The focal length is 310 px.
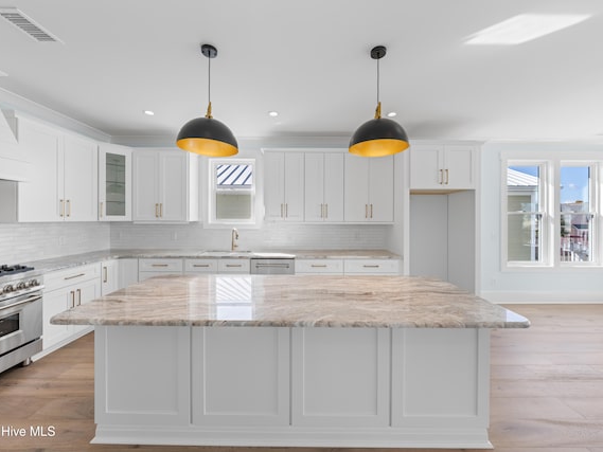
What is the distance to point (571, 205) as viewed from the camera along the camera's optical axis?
521cm

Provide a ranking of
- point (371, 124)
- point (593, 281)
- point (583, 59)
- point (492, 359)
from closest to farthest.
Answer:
point (371, 124) < point (583, 59) < point (492, 359) < point (593, 281)

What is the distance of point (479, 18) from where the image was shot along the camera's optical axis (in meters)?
2.00

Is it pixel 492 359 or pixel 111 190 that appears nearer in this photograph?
pixel 492 359

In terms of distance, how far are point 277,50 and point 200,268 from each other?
2809mm

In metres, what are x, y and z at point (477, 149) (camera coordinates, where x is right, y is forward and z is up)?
(2.29, 4.03, 0.99)

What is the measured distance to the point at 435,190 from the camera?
4.15m

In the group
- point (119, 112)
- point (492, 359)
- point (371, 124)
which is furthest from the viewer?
point (119, 112)

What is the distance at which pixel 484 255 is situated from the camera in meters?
5.10

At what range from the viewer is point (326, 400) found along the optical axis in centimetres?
186

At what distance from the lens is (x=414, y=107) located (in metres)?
3.54

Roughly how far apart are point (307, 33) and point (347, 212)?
267 cm

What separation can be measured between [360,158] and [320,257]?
1.58m

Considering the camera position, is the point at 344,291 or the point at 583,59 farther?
the point at 583,59

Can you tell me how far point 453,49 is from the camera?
7.71ft

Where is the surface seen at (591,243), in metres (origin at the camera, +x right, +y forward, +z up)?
(4.88, 5.23, -0.30)

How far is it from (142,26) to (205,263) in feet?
8.91

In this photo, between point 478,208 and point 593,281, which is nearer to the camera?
point 478,208

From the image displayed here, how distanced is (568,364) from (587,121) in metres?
3.11

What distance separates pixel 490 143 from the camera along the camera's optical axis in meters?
5.05

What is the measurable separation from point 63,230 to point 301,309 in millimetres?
3814

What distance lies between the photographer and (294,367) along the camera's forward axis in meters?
1.84

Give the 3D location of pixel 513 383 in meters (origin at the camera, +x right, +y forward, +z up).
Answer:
(1.82, 2.66, -1.35)
